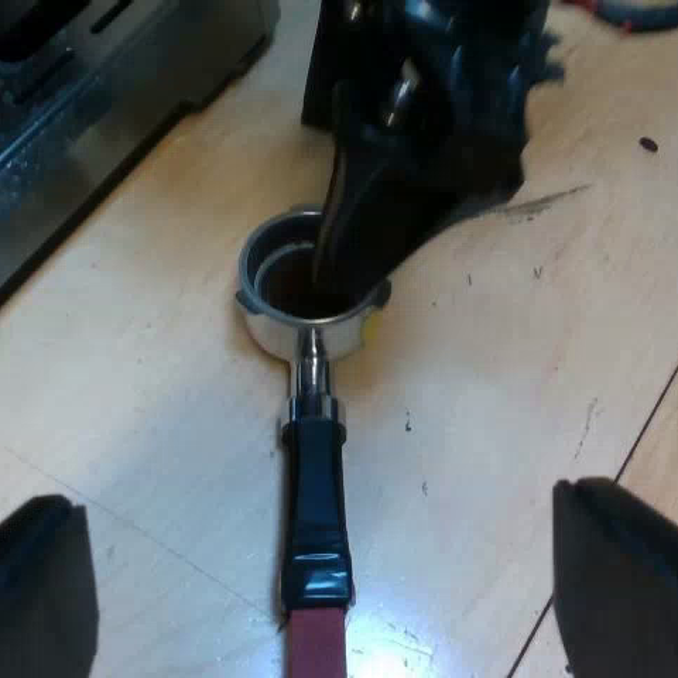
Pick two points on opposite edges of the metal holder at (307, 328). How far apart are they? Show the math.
Physical span ≈ 15.9 cm
Edges: (314, 211), (314, 606)
Span in the image = 606 - 211 = 395 px
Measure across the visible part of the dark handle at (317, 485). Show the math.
Physical span ≈ 7.0 cm
Edges: (317, 417), (317, 606)
Span in the image = 606 - 417 = 189 px
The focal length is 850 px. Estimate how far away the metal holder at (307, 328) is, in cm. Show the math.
Depth = focal length × physical span / span in the image = 850 × 15.9 / 395 = 34.2 cm
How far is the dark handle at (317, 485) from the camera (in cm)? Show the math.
Depth = focal length × physical span / span in the image = 850 × 7.0 / 189 = 31.5 cm
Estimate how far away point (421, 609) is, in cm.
32.3
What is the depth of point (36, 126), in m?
0.347
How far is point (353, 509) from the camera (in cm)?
33.9
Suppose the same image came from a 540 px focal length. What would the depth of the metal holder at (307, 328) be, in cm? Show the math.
Depth = focal length × physical span / span in the image = 540 × 15.9 / 395 = 21.7 cm
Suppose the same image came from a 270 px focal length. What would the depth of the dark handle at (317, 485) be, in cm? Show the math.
Depth = focal length × physical span / span in the image = 270 × 7.0 / 189 = 10.0 cm
